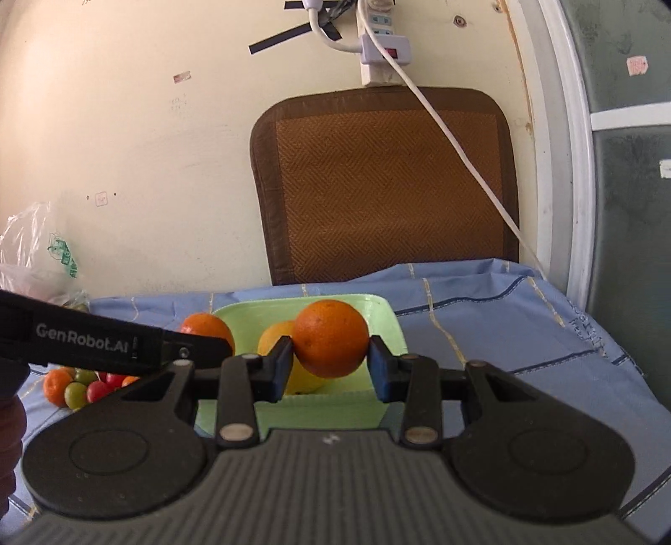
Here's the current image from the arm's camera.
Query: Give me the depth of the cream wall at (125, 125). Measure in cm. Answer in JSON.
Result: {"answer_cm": 41.7}
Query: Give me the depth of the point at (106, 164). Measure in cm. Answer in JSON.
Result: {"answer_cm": 43.6}
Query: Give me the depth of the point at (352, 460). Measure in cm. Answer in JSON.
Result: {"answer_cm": 4.8}
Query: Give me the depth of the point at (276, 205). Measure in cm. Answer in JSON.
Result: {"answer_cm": 42.3}
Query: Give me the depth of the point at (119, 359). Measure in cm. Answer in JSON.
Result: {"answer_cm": 8.8}
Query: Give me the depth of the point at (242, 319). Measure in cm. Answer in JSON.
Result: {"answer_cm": 31.9}
